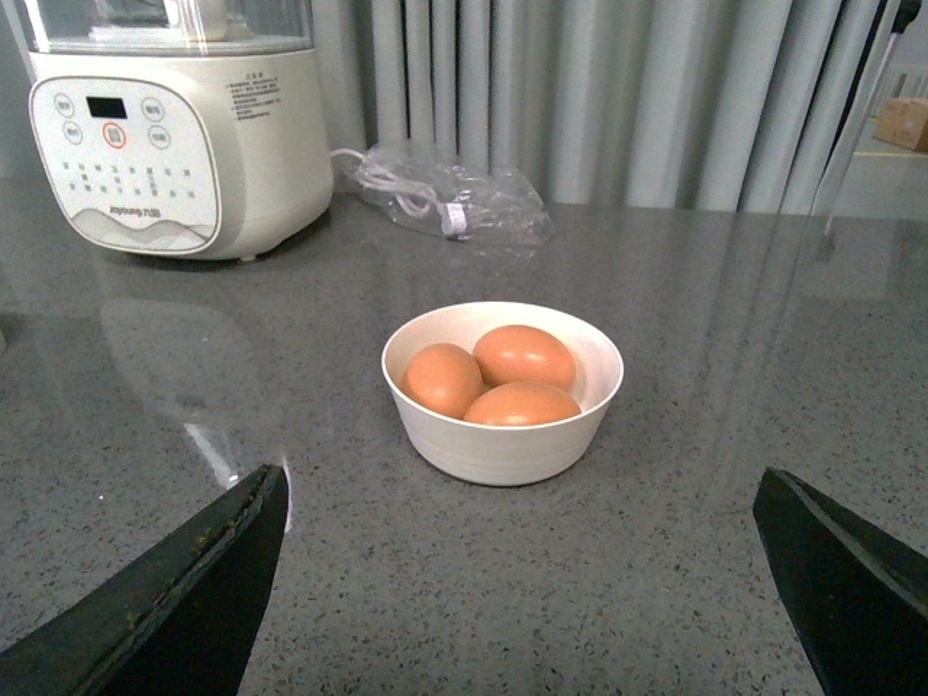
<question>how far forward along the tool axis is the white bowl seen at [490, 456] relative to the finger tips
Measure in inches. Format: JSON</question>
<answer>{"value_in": 4.6}</answer>
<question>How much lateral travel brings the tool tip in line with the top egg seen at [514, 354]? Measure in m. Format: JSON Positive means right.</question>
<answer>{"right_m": 0.017}</answer>
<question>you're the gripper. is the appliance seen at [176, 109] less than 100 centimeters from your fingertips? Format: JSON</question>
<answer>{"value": true}</answer>
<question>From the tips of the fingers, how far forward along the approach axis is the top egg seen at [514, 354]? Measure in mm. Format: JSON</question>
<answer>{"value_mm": 187}</answer>
